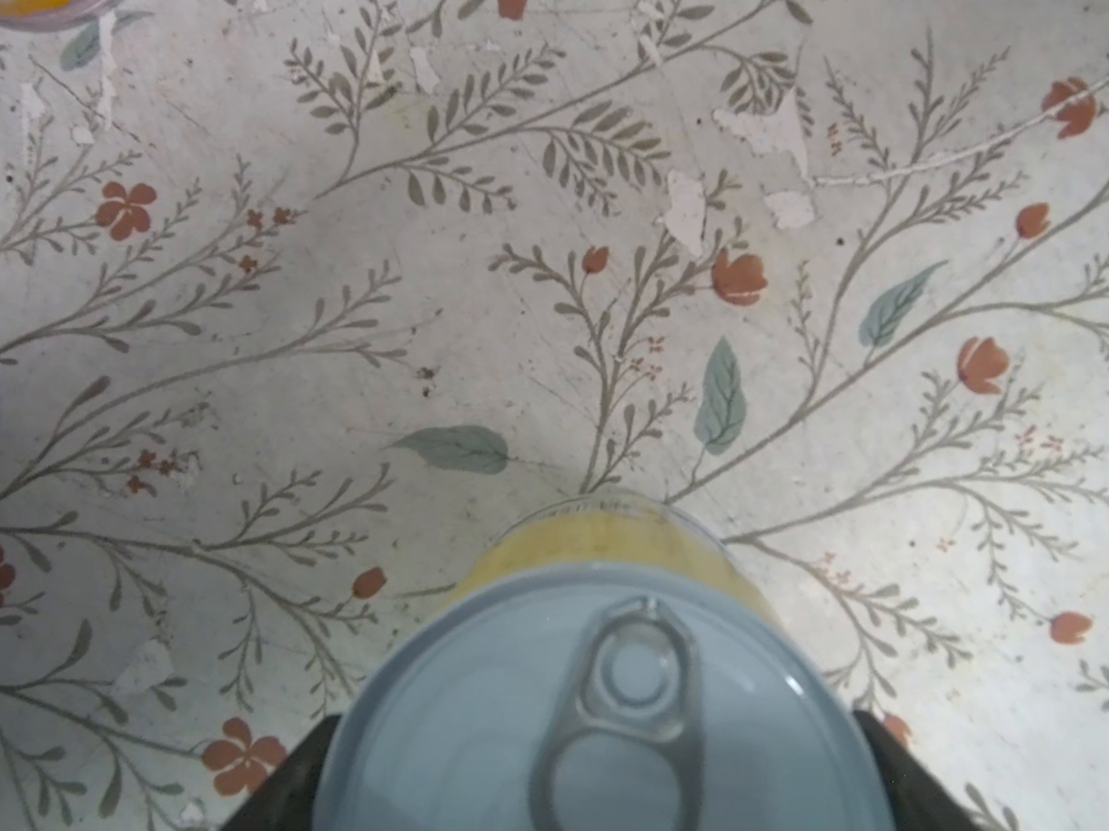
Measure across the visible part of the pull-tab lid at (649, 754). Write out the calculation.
Real size ≈ 6.8 cm
Endpoints: (330, 754), (869, 754)
Size in the image = 869 − 330 = 539 px
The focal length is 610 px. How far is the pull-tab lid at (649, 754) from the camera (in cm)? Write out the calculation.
Distance = focal length × real size ÷ size in the image = 610 × 6.8 ÷ 539 = 7.7 cm
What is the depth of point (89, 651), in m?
0.144
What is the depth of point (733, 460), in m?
0.139
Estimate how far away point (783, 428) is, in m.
0.138
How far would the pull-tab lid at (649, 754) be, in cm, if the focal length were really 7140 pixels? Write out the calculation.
Distance = focal length × real size ÷ size in the image = 7140 × 6.8 ÷ 539 = 90.1 cm
